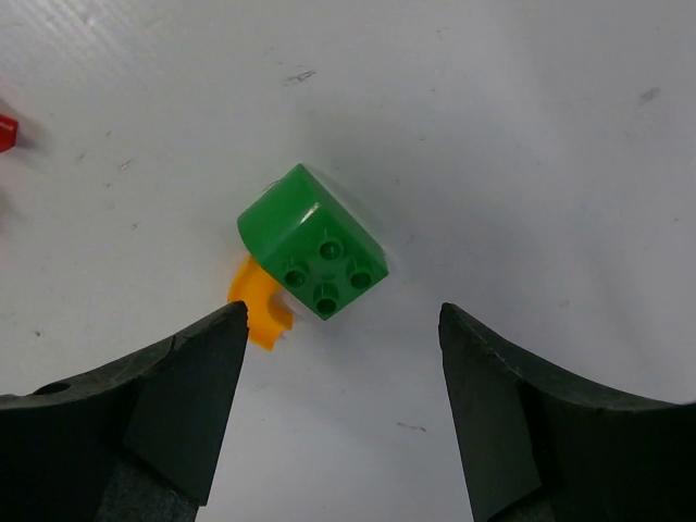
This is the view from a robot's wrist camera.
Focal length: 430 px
If the green lego at (x=298, y=233) were pushed straight away from the red block at (x=8, y=125), which way would it move from the camera's view, right or left?

right

Which way should the red block at (x=8, y=125) slide to reach the nearer side edge of the photo, right or left?

left

